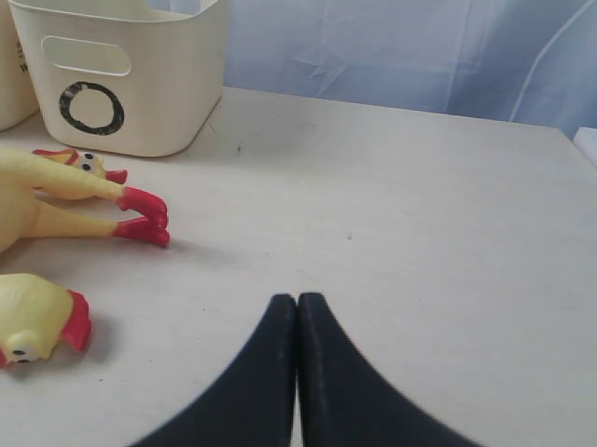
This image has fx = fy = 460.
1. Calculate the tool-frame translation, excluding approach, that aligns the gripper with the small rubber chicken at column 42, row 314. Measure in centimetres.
left: 15.0 centimetres and down: 8.7 centimetres
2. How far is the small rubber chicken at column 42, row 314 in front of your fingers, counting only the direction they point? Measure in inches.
5.4 inches
